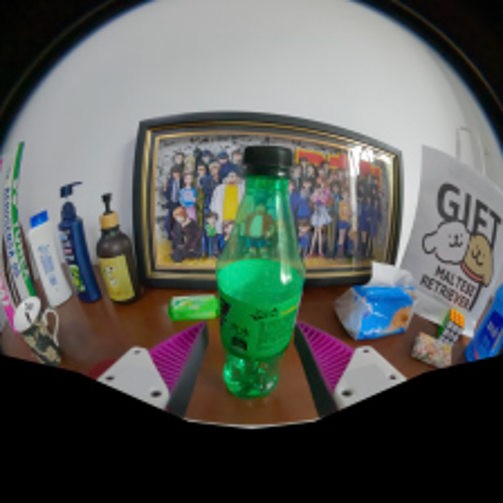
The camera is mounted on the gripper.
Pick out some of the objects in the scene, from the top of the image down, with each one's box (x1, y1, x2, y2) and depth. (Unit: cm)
framed picture: [132, 112, 402, 290]; 37.9 cm
brown pump bottle: [97, 193, 141, 303]; 28.1 cm
blue tissue pack: [335, 285, 415, 339]; 25.2 cm
green packet: [168, 294, 220, 321]; 31.2 cm

